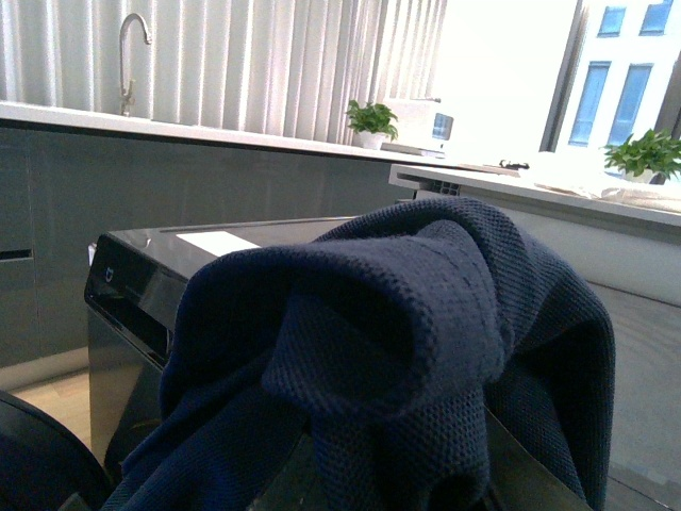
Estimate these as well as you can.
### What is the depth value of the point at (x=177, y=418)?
It's roughly 3.8in from the lens.

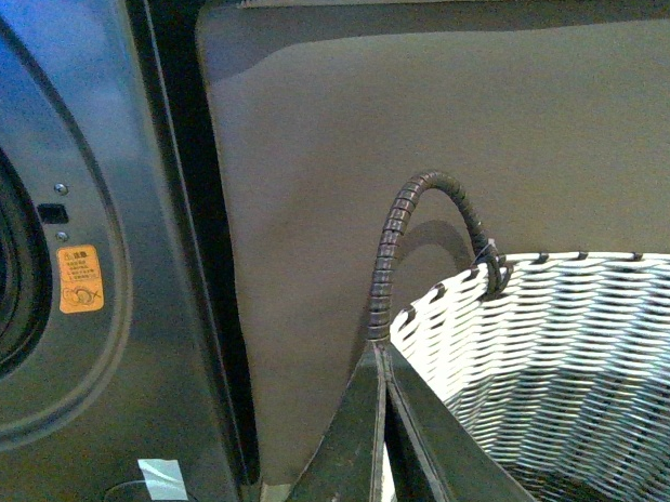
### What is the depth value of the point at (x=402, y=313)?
It's roughly 10.2in from the lens.

